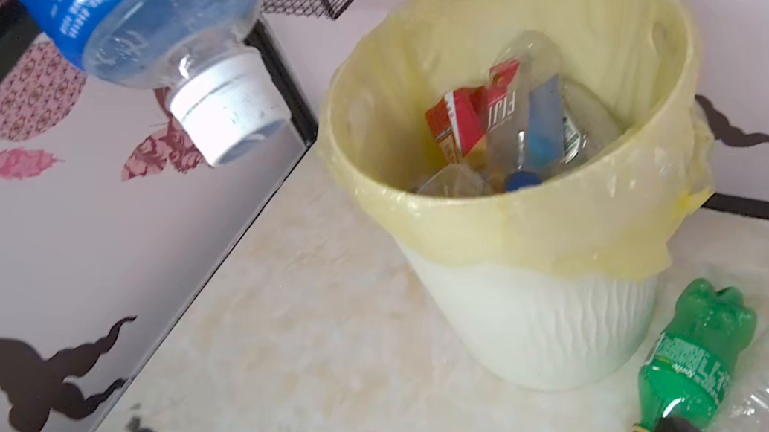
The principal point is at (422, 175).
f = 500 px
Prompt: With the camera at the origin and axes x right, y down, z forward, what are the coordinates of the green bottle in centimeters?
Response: (22.4, 16.4, 40.5)

